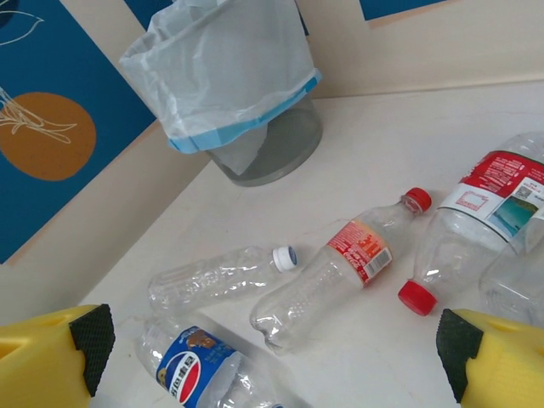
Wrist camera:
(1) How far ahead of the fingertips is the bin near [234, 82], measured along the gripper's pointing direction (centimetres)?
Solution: 40.5 centimetres
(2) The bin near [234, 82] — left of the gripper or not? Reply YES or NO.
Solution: YES
